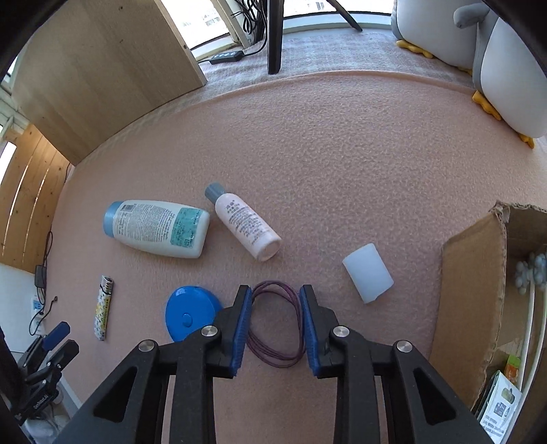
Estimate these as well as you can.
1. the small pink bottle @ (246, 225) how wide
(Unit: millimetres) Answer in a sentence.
To grasp the small pink bottle @ (246, 225), the gripper must open about 21 mm.
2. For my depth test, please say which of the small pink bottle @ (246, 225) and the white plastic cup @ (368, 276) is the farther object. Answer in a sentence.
Of the small pink bottle @ (246, 225) and the white plastic cup @ (368, 276), the more distant from the viewpoint is the small pink bottle.
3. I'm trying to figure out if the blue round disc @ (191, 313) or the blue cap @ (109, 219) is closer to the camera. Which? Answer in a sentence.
Measured from the camera, the closer of the blue round disc @ (191, 313) and the blue cap @ (109, 219) is the blue round disc.
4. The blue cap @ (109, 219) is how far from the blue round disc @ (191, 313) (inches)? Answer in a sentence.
The distance separating the blue round disc @ (191, 313) and the blue cap @ (109, 219) is roughly 6 in.
